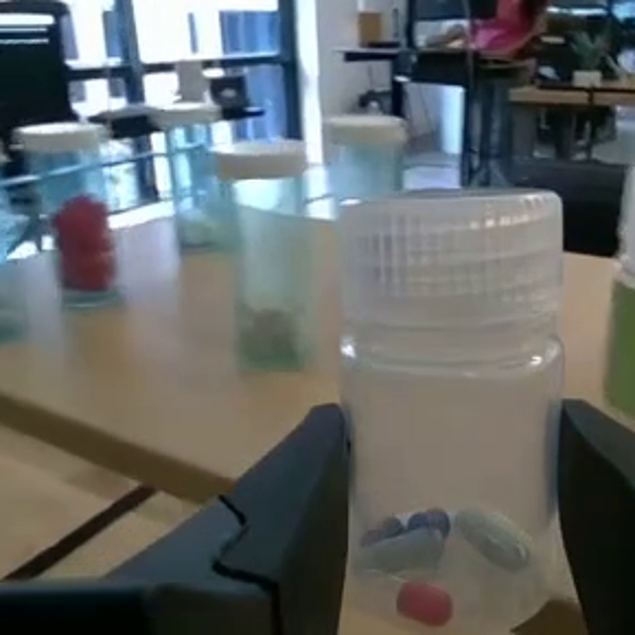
From the camera's view, which side of the cap at (250, 158) should I push, right or left, to slide it away from the bottle at (449, 255)?

right

From the camera's view, which side of the cap at (250, 158) should I push, right or left, to slide it away from the bottle at (449, 255)?

right

If the bottle at (449, 255) were picked up and set down right beside the cap at (250, 158), would it have moved mostly toward the camera or away from the camera?

away from the camera

Zoomed in at the top of this image and scrolling down, which of the bottle at (449, 255) or the cap at (250, 158) comes into view first?

the cap

Scanning the photo from top to bottom, which of the bottle at (449, 255) or the cap at (250, 158) would you reach first?

the cap

